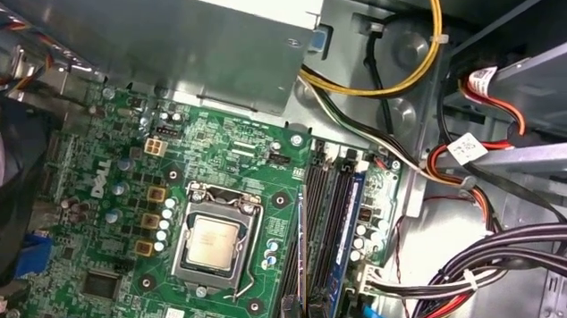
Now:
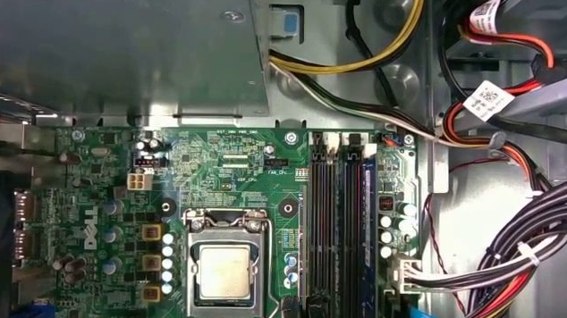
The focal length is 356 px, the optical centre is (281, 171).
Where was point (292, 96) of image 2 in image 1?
[305, 104]
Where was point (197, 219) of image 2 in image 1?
[198, 191]
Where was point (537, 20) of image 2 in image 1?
[521, 93]
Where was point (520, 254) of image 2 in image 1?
[464, 278]
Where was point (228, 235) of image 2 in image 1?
[223, 211]
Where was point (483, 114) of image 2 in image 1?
[461, 159]
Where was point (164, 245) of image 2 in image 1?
[164, 208]
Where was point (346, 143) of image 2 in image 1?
[343, 155]
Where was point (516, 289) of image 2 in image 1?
[454, 306]
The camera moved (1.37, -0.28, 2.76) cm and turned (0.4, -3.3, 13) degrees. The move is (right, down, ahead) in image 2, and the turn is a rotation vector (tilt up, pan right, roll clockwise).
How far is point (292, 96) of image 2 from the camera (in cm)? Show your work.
In image 1: (305, 104)
Lens distortion: small
Corrected for the turn = (305, 104) rotated by (-0.4, 3.3, -13) degrees = (310, 100)
Parallax in x = 310 - 292 = 18 px
Pixels from centre = 310 - 281 = 29 px
Depth = (focal length · move right - pixels from centre · move ahead) / parallax = (356 · 1.37 - 29 · 2.76) / 18 = (487.72 - 80.04) / 18 = 407.68 / 18 = 22.6 cm
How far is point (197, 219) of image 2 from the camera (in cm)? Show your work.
In image 1: (198, 191)
Lens distortion: small
Corrected for the turn = (198, 191) rotated by (-0.4, 3.3, -13) degrees = (226, 209)
Parallax in x = 226 - 197 = 29 px
Pixels from centre = 226 - 281 = -55 px
Depth = (focal length · move right - pixels from centre · move ahead) / parallax = (356 · 1.37 - (-55) · 2.76) / 29 = (487.72 - (-151.8)) / 29 = 639.52 / 29 = 22.1 cm
